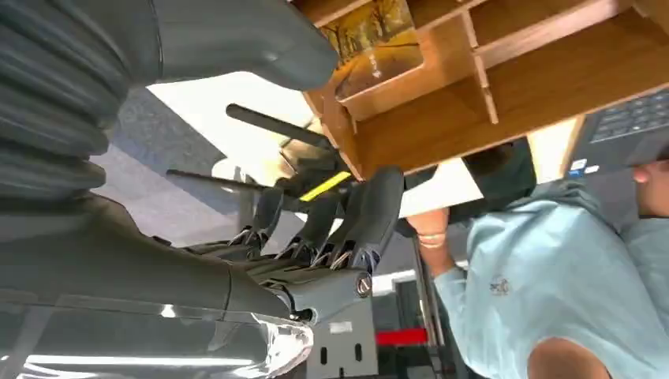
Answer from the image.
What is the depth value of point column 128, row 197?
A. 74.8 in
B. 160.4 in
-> A.
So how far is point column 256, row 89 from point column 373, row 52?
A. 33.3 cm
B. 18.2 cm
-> B.
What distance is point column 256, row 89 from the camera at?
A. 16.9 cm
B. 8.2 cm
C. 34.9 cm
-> C.
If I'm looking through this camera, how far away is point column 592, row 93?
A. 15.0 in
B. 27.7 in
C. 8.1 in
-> C.
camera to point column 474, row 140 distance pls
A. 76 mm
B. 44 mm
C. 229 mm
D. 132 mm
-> C.
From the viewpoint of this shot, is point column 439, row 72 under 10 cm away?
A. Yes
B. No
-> B.
